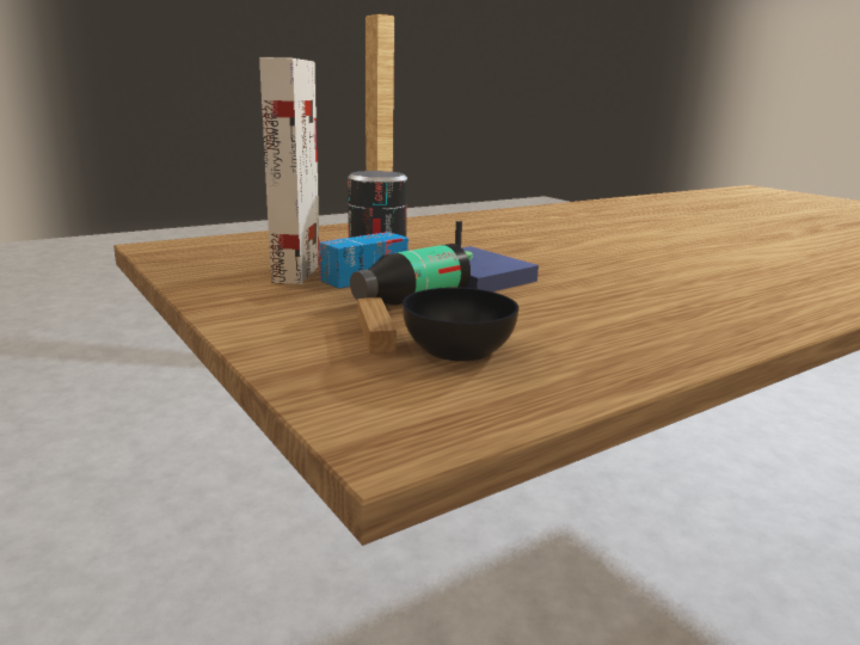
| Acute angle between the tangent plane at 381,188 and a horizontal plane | 89 deg |
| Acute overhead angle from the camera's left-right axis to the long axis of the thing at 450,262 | 41 deg |
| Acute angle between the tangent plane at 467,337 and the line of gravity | 12 deg |
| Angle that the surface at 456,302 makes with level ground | 76 deg |
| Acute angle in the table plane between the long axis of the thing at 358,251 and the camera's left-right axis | 42 deg |
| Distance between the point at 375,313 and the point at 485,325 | 0.121 m |
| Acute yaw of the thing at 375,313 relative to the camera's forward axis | 13 deg |
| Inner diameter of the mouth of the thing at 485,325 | 0.094 m |
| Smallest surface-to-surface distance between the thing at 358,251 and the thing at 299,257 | 0.017 m |
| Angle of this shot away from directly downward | 70 deg |
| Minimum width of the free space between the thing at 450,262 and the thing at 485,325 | 0.060 m |
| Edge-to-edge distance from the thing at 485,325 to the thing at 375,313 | 0.009 m |
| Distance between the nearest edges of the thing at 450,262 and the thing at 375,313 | 0.005 m |
